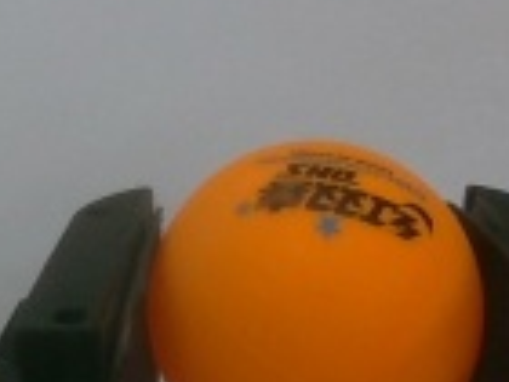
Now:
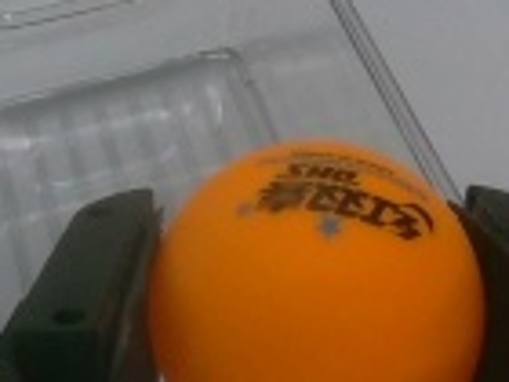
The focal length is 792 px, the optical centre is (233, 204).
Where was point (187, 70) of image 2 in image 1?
out of view
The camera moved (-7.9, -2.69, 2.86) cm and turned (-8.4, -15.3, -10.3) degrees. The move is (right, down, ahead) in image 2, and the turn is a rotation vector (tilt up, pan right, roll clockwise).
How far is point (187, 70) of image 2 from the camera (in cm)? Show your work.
Match in image 1: out of view, so can't triangulate
Depth: about 24.2 cm
